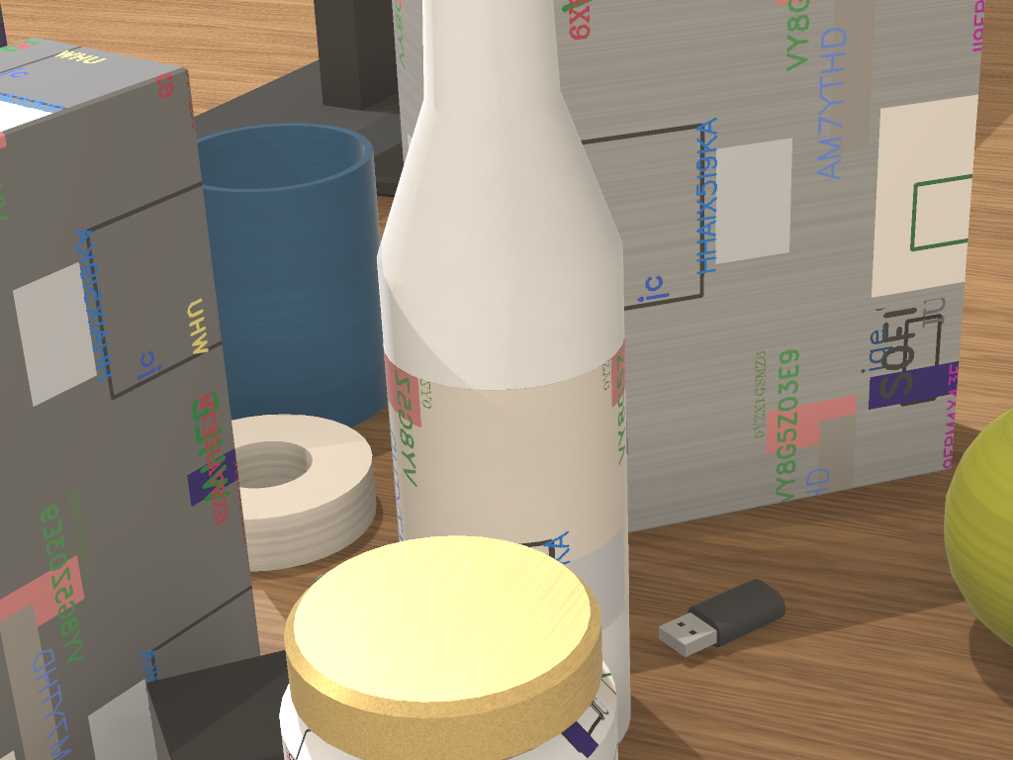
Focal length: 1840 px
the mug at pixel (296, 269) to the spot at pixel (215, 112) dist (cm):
37
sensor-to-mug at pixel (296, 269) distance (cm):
63
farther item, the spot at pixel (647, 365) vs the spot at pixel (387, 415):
spot at pixel (387, 415)
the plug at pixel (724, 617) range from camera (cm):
53
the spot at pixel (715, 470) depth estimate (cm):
59
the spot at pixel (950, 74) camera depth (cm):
55
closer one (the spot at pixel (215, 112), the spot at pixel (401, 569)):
spot at pixel (401, 569)
